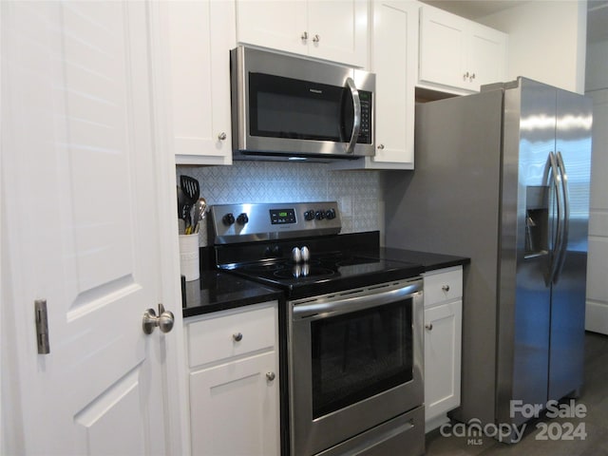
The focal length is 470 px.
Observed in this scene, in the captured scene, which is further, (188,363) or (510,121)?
(510,121)

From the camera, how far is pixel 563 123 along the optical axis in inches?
93.8

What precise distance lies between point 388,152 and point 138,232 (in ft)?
5.21

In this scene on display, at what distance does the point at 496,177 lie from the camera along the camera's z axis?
86.4 inches

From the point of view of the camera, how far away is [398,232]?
2734 millimetres

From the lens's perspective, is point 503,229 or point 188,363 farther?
point 503,229

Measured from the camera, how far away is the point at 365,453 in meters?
1.95

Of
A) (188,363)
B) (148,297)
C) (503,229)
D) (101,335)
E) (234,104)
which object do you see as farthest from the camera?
(503,229)

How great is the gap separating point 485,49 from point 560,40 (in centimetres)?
43

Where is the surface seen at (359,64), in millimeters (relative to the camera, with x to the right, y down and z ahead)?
(266, -785, 2227)

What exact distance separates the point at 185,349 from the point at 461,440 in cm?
158

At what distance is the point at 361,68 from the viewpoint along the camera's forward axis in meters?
2.25

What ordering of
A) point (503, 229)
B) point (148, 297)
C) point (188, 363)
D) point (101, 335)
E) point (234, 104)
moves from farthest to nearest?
point (503, 229) → point (234, 104) → point (188, 363) → point (148, 297) → point (101, 335)

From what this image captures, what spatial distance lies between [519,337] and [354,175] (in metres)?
1.21

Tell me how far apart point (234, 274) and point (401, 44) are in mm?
1442

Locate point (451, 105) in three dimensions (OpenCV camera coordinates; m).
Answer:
(0.75, -0.62, 2.38)

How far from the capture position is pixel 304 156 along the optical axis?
2174 mm

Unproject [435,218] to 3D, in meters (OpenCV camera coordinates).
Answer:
(0.71, -0.05, 2.51)

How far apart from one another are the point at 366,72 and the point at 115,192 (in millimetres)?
1551

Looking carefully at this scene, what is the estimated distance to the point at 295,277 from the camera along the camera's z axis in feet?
6.10

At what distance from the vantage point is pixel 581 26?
8.87ft

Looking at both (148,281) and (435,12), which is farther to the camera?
(435,12)

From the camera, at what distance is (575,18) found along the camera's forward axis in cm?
268
